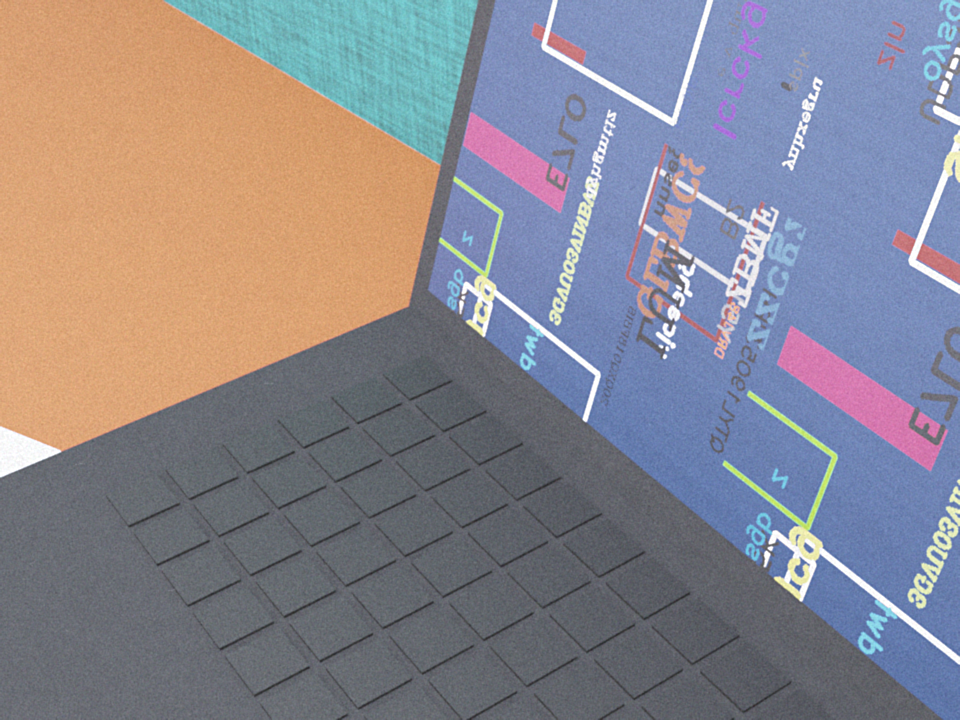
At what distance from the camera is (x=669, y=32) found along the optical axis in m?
0.403

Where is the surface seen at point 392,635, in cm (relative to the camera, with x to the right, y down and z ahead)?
(-2.3, 7.2, 39.3)

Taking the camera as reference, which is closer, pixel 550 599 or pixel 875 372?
pixel 875 372

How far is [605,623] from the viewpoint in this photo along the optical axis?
0.394m

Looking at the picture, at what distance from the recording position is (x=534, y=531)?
0.422 metres

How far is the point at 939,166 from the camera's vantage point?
340mm

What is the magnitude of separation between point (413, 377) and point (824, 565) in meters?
0.154

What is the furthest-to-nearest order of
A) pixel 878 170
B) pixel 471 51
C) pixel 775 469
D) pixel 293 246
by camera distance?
pixel 293 246 > pixel 471 51 > pixel 775 469 > pixel 878 170

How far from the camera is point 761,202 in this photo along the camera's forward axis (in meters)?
0.383

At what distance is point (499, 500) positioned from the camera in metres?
0.432

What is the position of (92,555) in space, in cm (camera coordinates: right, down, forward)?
(-10.8, 5.5, 42.1)

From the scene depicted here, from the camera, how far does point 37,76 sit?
0.685 m

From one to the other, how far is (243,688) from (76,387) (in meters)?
0.160

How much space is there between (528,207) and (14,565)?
18.1cm

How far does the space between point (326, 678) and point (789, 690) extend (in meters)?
0.116

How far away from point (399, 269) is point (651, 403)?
0.513 feet

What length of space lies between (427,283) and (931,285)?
0.655ft

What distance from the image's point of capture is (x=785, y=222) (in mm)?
378

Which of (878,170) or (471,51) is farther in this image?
(471,51)

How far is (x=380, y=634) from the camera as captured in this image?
39.4 cm

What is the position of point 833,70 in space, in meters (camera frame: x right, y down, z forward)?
(0.085, -0.069, 0.361)

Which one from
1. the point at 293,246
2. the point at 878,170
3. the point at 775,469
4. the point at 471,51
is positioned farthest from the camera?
the point at 293,246

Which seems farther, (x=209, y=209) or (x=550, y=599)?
(x=209, y=209)
